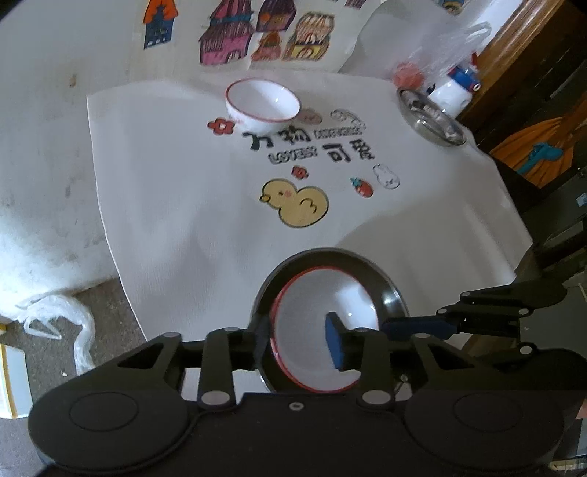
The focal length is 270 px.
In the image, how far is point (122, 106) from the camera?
0.251 meters

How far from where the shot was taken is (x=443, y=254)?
1.071ft

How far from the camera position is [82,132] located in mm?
285

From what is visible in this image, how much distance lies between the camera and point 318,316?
0.183 meters

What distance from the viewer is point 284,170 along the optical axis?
0.952 ft

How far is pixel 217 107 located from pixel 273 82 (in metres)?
0.078

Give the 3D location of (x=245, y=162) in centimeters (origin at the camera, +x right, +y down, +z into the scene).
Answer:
(-5.4, -9.6, 27.7)

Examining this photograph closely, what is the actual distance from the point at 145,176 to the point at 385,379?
26.2 cm

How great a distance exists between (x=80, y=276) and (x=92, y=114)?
1.883ft

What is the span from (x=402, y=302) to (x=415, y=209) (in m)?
0.197

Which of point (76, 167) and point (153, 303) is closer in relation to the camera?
point (153, 303)

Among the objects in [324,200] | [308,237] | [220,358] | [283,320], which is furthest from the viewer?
[324,200]

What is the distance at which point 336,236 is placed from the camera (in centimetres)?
27.8

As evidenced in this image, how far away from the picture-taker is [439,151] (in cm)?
44.4

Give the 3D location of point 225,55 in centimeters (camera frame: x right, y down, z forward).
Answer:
(-10.4, -29.2, 31.8)

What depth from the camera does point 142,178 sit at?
0.752 ft

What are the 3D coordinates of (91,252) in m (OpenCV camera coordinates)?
(-0.518, -0.002, 0.553)

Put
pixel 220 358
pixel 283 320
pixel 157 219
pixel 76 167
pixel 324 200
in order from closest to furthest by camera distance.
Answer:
pixel 220 358
pixel 283 320
pixel 157 219
pixel 324 200
pixel 76 167

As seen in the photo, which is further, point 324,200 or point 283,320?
point 324,200

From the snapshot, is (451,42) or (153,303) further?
(451,42)

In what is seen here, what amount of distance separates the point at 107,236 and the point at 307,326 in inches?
7.22

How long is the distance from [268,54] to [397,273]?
37.7 cm

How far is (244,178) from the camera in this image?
26.9 cm
